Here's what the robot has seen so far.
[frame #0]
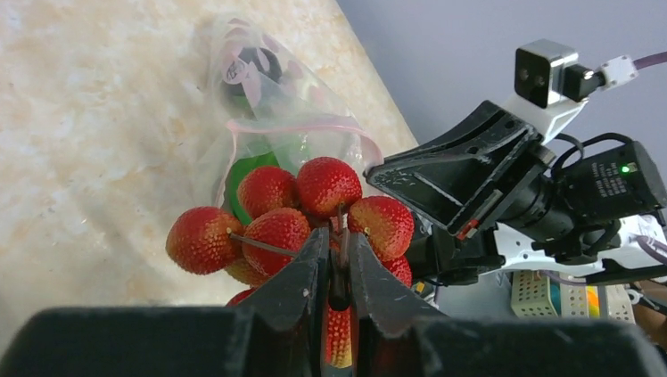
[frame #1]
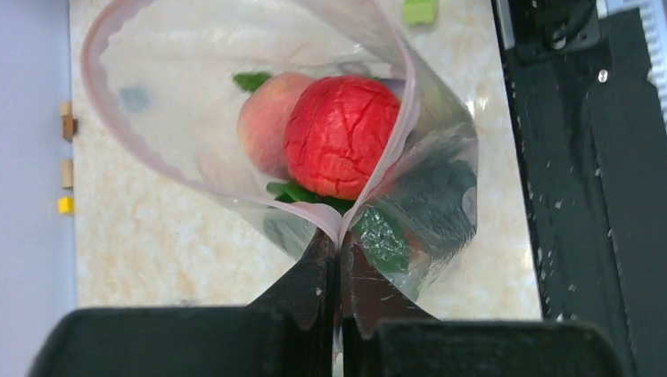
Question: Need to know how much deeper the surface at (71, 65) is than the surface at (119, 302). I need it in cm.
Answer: ~9.7 centimetres

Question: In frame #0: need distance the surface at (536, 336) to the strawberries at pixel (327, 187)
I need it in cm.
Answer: ~18.1 centimetres

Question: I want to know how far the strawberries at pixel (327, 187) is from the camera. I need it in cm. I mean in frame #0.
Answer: ~21.1 centimetres

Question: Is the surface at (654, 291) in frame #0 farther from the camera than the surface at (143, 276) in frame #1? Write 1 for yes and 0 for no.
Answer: 1

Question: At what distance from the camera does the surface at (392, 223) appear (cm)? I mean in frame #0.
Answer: ~19.6 centimetres

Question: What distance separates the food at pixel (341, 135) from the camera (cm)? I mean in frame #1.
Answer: ~18.2 centimetres

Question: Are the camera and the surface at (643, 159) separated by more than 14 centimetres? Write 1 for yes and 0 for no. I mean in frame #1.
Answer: 1

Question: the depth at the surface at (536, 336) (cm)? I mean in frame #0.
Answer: ~3.1 centimetres

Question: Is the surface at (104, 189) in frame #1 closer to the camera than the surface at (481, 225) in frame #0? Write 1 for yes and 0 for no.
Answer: 0

